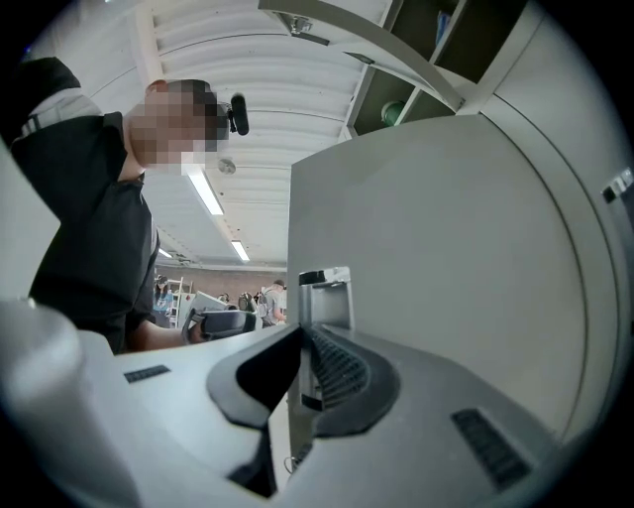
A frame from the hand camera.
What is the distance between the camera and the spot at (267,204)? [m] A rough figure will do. Roughly 2.51 m from the viewpoint.
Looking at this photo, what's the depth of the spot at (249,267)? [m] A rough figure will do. The camera is 4.57 m from the spot at (249,267).
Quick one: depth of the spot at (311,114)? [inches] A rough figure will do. 48 in, roughly.
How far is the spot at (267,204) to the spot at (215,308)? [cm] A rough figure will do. Around 254 cm.
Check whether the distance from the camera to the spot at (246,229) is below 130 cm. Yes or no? No
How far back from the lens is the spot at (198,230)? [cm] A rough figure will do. About 283 cm.
